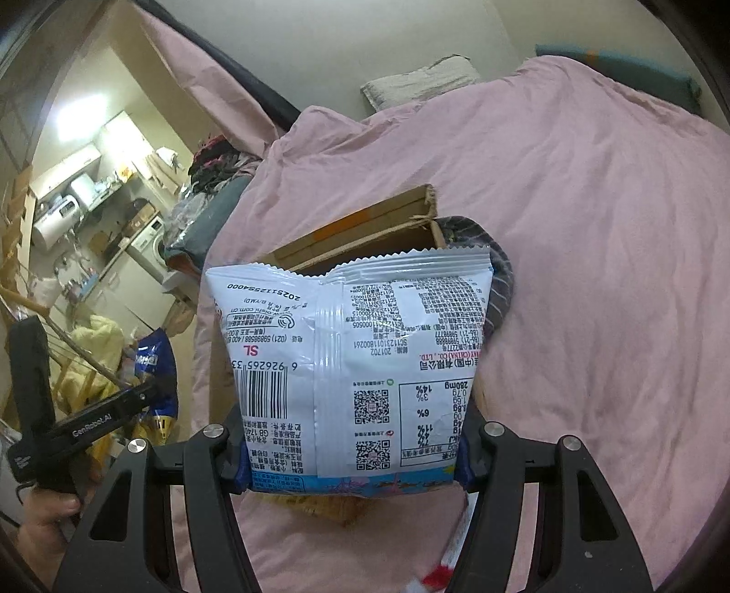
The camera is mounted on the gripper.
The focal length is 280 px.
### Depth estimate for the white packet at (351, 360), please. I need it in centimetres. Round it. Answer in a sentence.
The camera is separated from the white packet at (351, 360) by 8 centimetres.

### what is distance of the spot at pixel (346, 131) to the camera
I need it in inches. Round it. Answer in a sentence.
Along the camera's viewing axis, the spot at pixel (346, 131) is 34 inches out.

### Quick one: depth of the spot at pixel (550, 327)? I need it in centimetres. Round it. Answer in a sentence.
The distance from the camera to the spot at pixel (550, 327) is 24 centimetres.

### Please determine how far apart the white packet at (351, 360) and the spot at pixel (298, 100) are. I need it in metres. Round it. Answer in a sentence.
As the crow flies, the white packet at (351, 360) to the spot at pixel (298, 100) is 1.67 metres.

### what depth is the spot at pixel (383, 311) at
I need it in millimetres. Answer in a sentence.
The range from the camera to the spot at pixel (383, 311) is 83 millimetres.

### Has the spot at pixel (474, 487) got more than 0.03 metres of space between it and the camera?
Yep.

